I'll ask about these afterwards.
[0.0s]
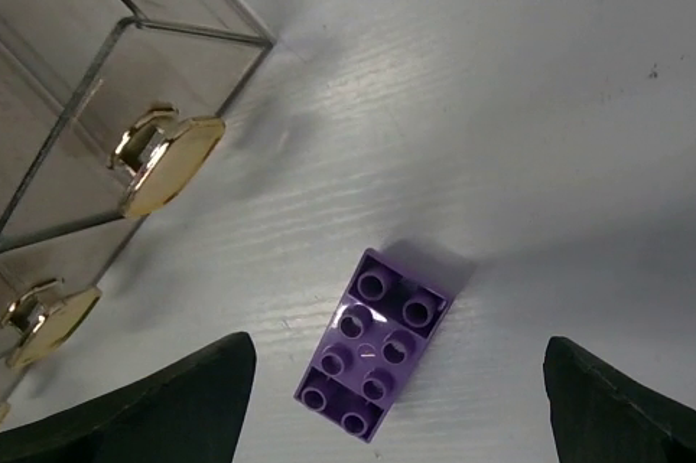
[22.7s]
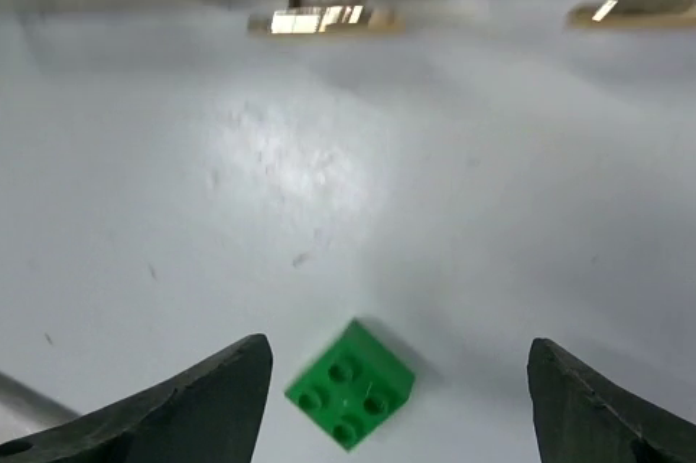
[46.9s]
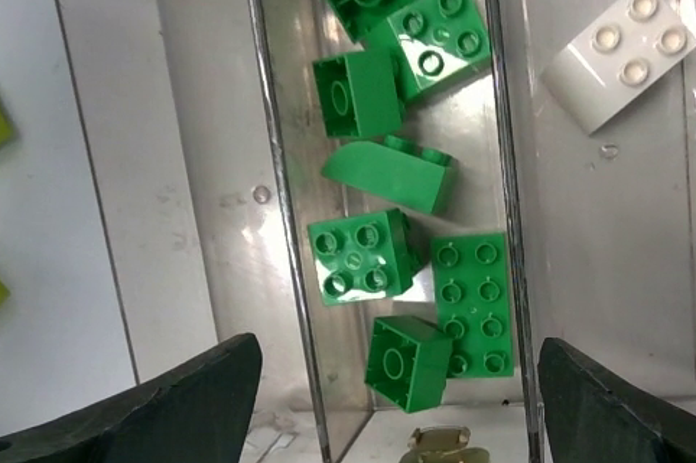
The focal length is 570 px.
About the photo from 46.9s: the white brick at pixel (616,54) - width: 1.2 in
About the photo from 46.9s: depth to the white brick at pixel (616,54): 8.1 in
